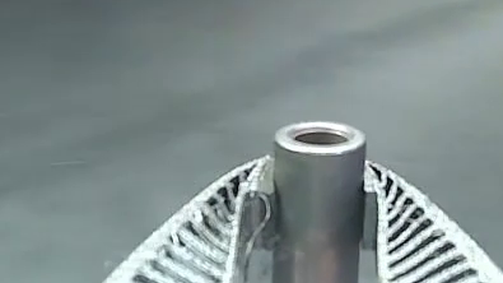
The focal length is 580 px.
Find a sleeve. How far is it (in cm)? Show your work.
Location: (317, 223)
Edge pixels: (276, 217), (363, 217)
Size in the image = 363 - 276 = 87 px
Actual size ~ 1.8 cm
Depth = focal length * actual size / size in the image = 580 * 1.8 / 87 = 12.0 cm
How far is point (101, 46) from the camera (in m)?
0.255
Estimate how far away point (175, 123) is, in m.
0.235
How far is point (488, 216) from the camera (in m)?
0.220
